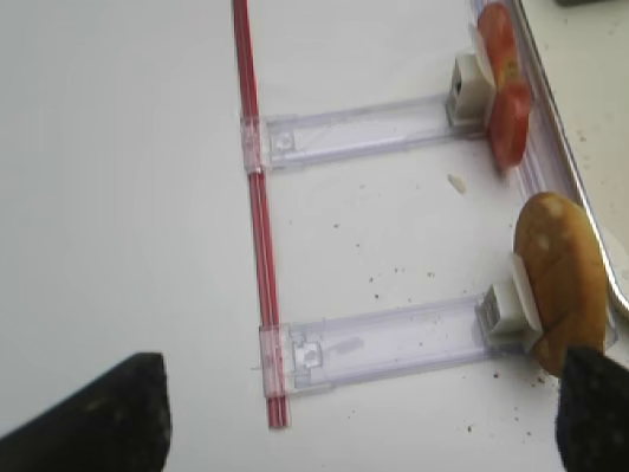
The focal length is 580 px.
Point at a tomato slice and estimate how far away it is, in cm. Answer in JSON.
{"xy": [510, 115], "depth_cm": 31.3}
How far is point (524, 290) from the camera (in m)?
0.271
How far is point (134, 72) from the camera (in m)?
0.400
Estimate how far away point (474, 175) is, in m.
0.358
